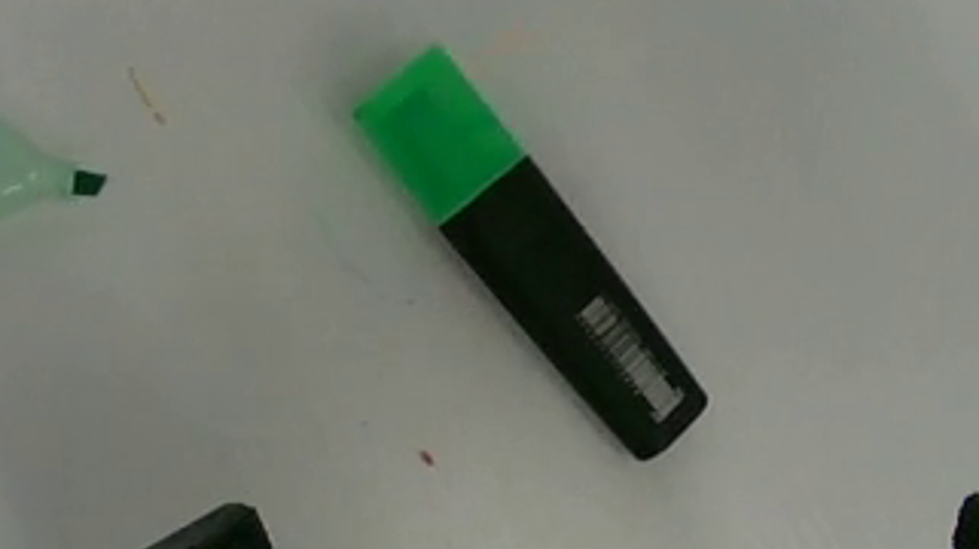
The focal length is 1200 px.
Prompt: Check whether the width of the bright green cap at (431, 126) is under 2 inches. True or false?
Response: True.

